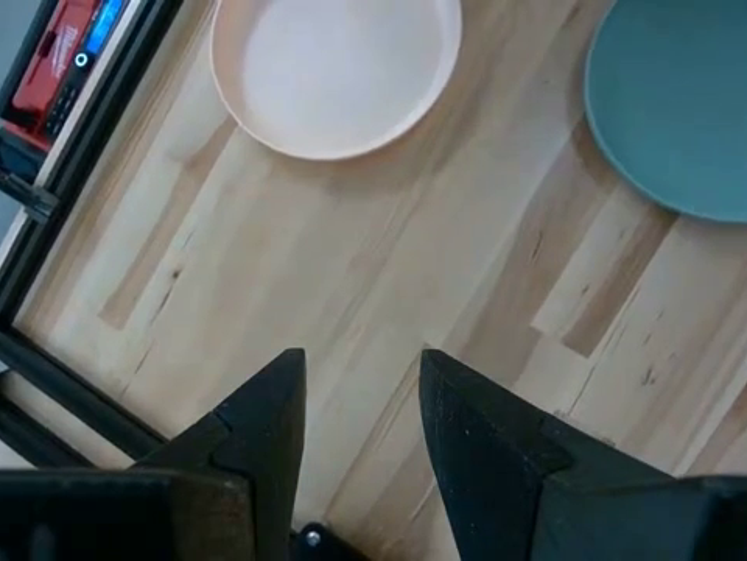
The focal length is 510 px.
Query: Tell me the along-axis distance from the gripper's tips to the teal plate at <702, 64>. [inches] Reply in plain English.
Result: Along the tool axis, the teal plate at <702, 64> sits beyond the tool tip by 10.6in.
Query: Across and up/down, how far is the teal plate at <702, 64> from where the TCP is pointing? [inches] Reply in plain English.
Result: Lining the jaws up with the teal plate at <702, 64> requires a translation of 9.6in to the right and 3.1in up.
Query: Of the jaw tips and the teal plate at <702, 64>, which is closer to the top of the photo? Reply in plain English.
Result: The teal plate at <702, 64> is nearer the top of the photo than the jaw tips.
